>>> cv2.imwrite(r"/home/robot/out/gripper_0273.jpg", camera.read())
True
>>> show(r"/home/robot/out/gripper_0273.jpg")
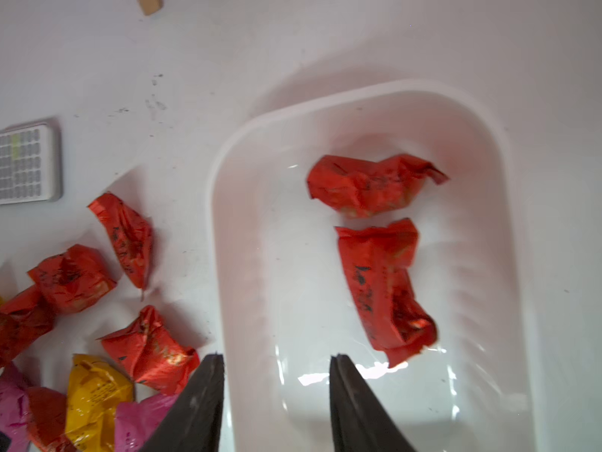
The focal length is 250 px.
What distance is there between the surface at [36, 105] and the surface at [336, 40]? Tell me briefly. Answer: Straight line: 35.5cm.
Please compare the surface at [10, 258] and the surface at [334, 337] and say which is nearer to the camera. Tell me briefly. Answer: The surface at [334, 337].
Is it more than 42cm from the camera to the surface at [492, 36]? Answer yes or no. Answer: No.
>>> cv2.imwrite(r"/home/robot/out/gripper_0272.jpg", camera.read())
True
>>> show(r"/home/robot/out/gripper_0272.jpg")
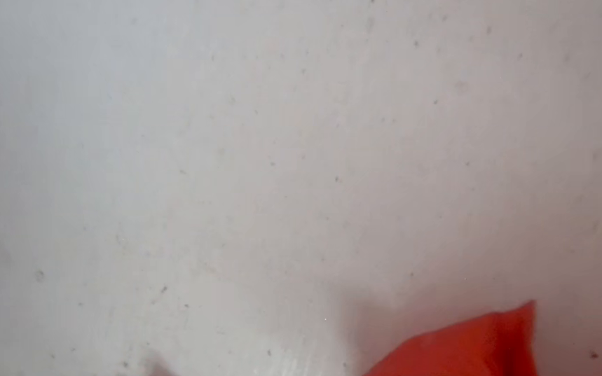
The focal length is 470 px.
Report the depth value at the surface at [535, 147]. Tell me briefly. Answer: Estimated at 10.3cm.
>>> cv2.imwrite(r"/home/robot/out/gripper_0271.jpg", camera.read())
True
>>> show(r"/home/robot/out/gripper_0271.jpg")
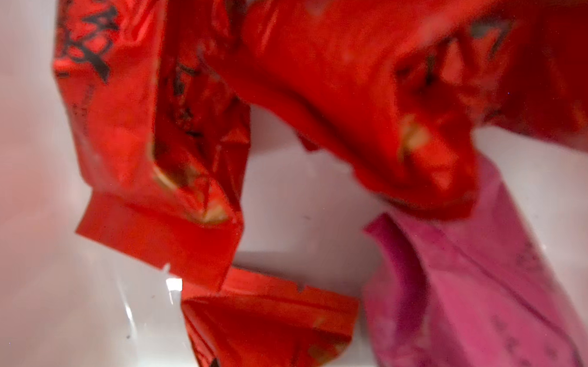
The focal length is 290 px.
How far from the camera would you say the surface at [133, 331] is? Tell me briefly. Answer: 9.7cm, roughly.
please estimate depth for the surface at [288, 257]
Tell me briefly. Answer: Around 9.4cm.
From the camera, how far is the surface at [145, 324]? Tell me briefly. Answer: The depth is 9.7cm.
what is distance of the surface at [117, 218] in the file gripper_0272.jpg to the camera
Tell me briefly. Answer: The depth is 15.1cm.
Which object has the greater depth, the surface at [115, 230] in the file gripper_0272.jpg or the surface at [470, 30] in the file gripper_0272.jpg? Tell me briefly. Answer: The surface at [115, 230] in the file gripper_0272.jpg sits farther back.
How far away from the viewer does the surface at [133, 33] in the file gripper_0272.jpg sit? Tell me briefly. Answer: Estimated at 14.9cm.
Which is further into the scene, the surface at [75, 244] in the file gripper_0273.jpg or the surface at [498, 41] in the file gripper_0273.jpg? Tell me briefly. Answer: The surface at [75, 244] in the file gripper_0273.jpg sits farther back.
